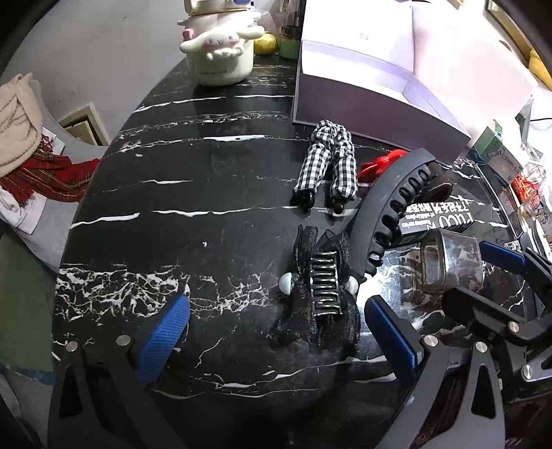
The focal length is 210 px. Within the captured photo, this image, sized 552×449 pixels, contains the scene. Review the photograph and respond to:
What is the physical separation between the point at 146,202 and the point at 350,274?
0.502ft

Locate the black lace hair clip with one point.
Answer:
[323,287]

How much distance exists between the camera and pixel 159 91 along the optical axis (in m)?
0.243

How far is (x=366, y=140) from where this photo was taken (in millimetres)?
199

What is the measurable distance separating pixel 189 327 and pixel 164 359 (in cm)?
3.5

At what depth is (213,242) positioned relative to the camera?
0.433 feet

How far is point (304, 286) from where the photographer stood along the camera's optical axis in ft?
0.333

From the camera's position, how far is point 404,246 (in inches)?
5.54

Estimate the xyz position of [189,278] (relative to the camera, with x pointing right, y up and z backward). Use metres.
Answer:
(-0.052, -0.028, -0.120)

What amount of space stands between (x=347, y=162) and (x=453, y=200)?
154 millimetres

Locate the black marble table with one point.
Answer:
[207, 207]

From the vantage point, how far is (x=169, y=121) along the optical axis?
0.196 meters

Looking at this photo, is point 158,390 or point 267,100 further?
point 267,100

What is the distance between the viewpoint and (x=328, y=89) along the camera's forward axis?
161mm

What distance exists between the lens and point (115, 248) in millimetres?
123

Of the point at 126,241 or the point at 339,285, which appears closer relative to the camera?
the point at 339,285

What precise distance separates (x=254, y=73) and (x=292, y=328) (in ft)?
1.176

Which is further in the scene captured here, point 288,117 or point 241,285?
point 288,117

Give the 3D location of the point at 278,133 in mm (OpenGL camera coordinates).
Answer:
(4, 98, -190)
